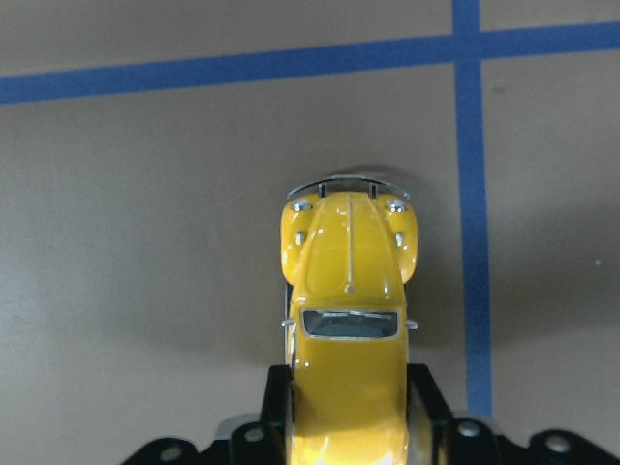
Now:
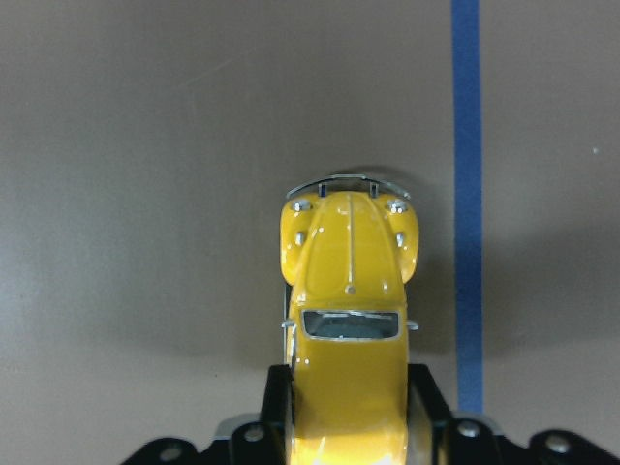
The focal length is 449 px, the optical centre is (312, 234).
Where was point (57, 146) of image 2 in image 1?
[87, 272]
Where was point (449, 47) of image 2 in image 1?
[455, 171]
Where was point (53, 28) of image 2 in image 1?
[81, 164]
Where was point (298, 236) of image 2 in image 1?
moved
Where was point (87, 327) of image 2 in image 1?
[119, 436]
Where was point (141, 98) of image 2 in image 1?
[166, 226]
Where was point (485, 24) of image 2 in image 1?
[489, 148]
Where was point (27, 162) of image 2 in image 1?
[60, 286]
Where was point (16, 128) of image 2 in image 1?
[49, 256]
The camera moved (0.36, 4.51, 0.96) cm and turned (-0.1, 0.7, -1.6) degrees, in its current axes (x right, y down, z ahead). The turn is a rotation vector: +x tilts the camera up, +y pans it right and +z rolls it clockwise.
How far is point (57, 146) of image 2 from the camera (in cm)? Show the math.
Same point in image 1: (87, 272)
Lens distortion: small
With the camera's turn undone = (87, 272) rotated by (0.1, -0.7, 1.6) degrees = (79, 265)
Shift in y = 265 - 146 = 119 px
Pixels from centre = 265 - 234 = 31 px
Depth = (focal length * move down - pixels from centre * move ahead) / shift = (449 * 4.51 - 31 * 0.96) / 119 = (2024.99 - 29.76) / 119 = 1995.23 / 119 = 16.8 cm
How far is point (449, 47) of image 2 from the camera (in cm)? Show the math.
Same point in image 1: (455, 171)
Lens distortion: small
With the camera's turn undone = (455, 171) rotated by (0.1, -0.7, 1.6) degrees = (451, 174)
Shift in y = 174 - 47 = 127 px
Pixels from centre = 174 - 234 = -60 px
Depth = (focal length * move down - pixels from centre * move ahead) / shift = (449 * 4.51 - (-60) * 0.96) / 127 = (2024.99 - (-57.6)) / 127 = 2082.59 / 127 = 16.4 cm
